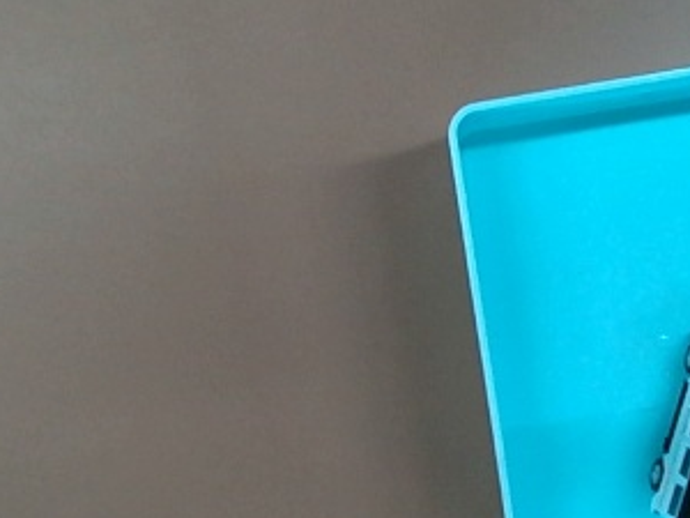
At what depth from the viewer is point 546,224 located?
55.3 cm

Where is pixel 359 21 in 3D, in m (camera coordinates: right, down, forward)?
(0.010, -0.142, 0.548)

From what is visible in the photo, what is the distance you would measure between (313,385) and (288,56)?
205 mm

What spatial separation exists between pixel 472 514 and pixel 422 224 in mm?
194

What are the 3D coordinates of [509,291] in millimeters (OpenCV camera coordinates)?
(104, 21, 558)

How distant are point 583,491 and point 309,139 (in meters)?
0.29

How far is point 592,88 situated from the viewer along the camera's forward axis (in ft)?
1.46

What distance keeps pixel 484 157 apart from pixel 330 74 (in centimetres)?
10.6

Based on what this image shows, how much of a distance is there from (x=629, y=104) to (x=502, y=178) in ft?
0.28

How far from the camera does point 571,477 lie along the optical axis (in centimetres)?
56.9

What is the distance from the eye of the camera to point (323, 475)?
0.58m

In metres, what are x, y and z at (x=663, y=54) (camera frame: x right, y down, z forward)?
(0.193, -0.124, 0.539)

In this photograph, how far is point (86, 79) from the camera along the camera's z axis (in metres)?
0.56

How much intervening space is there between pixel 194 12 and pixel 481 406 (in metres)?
0.30

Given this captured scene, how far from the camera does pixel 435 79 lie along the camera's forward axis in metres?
0.55

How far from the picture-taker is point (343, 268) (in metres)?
0.56

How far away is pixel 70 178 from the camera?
0.57 meters

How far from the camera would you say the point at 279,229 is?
1.850 feet
